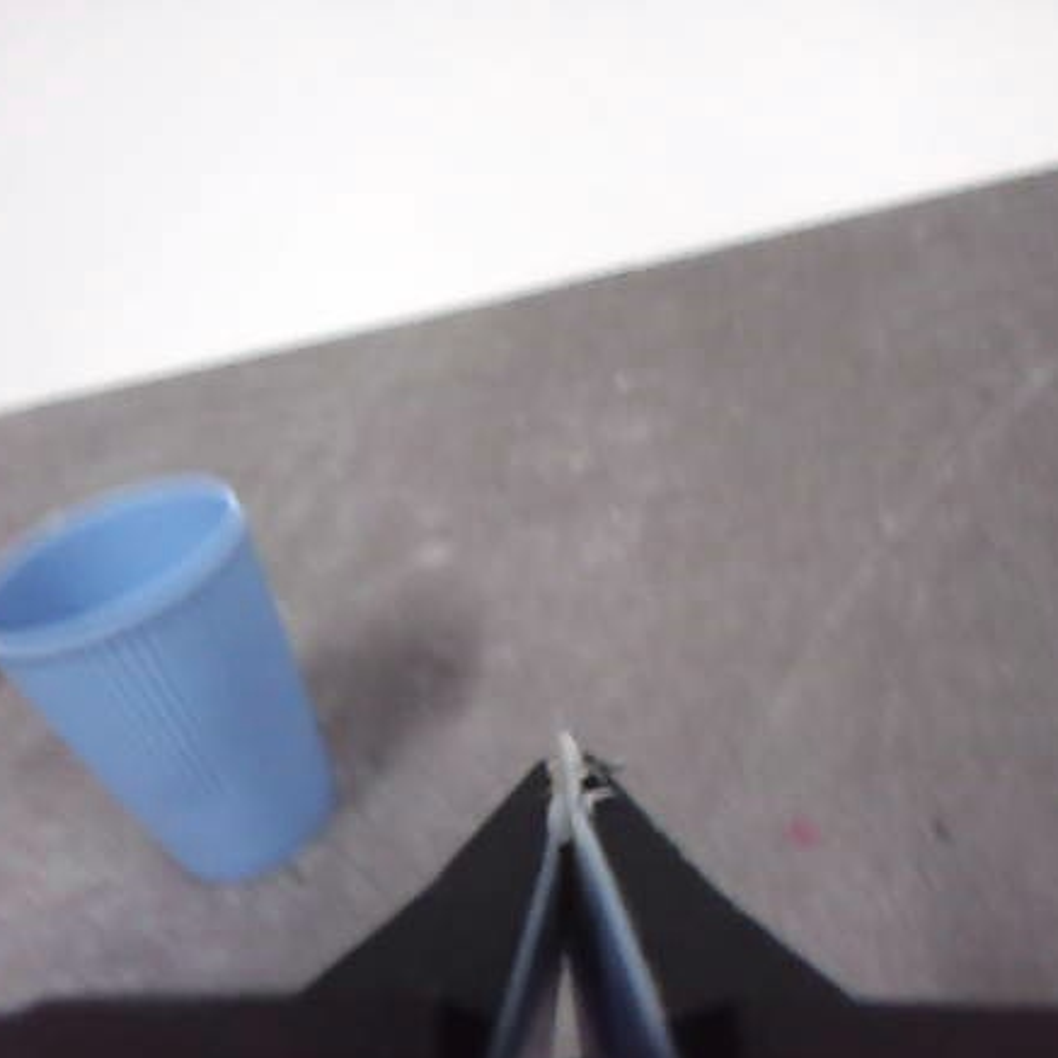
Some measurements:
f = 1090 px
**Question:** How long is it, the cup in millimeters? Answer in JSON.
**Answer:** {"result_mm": 125}

